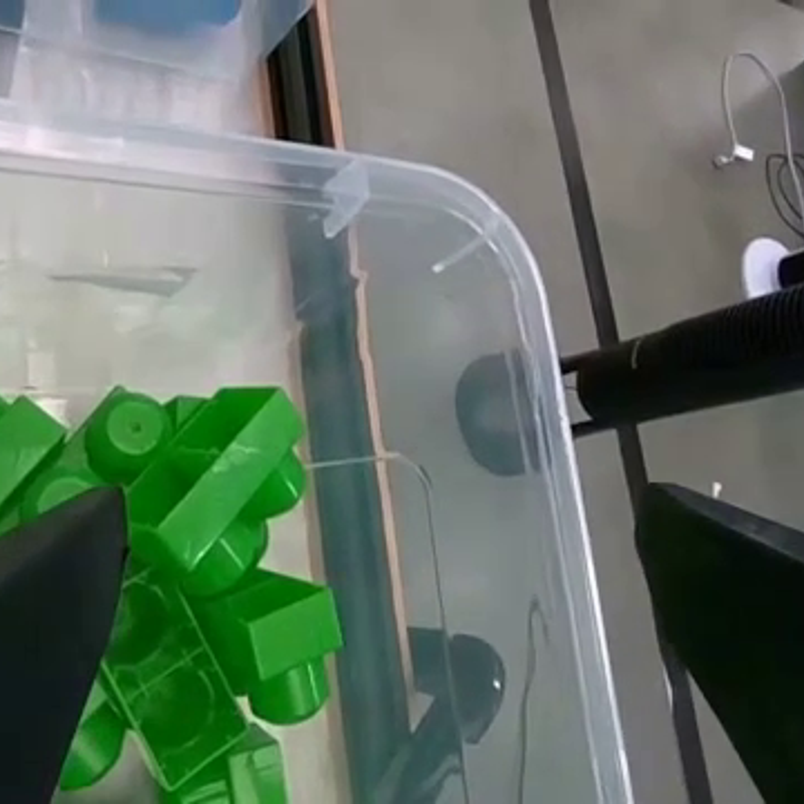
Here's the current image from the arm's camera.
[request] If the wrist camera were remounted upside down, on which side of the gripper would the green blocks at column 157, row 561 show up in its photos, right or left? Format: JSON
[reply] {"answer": "right"}
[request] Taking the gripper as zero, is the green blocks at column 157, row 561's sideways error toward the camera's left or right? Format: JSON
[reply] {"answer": "left"}
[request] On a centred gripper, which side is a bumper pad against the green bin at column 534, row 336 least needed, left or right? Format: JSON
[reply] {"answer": "left"}
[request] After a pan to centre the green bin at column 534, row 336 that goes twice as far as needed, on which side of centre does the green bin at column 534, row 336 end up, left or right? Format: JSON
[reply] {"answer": "left"}
